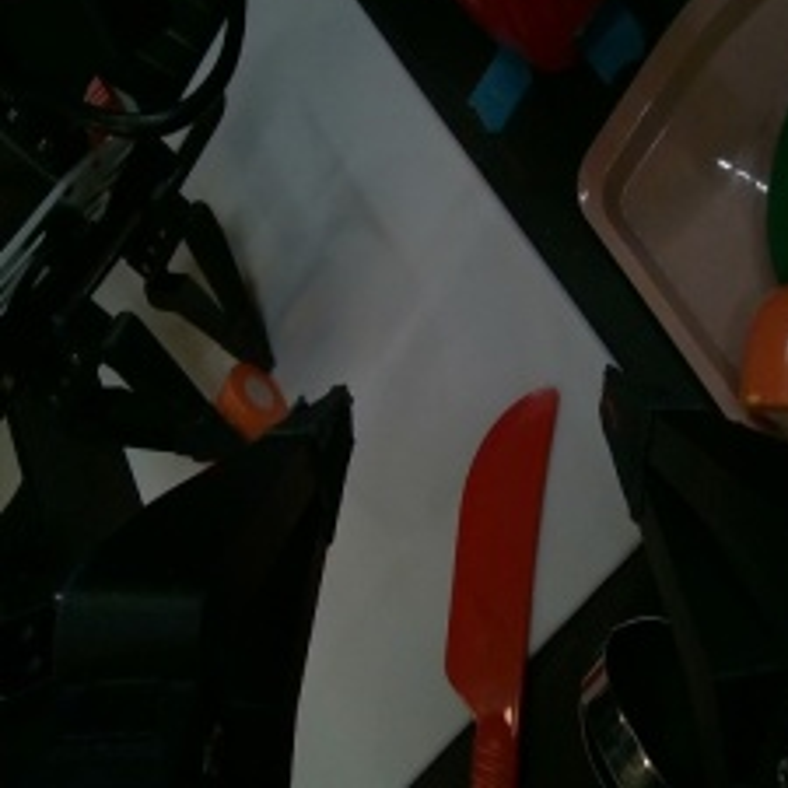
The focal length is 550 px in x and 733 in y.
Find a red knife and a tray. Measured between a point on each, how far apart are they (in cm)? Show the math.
Red knife: pixel (499, 576), depth ≈ 28.1 cm
Tray: pixel (698, 141), depth ≈ 26.8 cm
Gap in the image plane ≈ 19.0 cm
Depth gap = 28.1 - 26.8 = 1.3 cm
Total distance = sqrt(gap in the image plane^2 + depth gap^2) = sqrt(19.0^2 + 1.3^2) = 19.0 cm
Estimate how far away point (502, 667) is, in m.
0.275
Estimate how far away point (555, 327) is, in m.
0.291
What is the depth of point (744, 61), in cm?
26.2
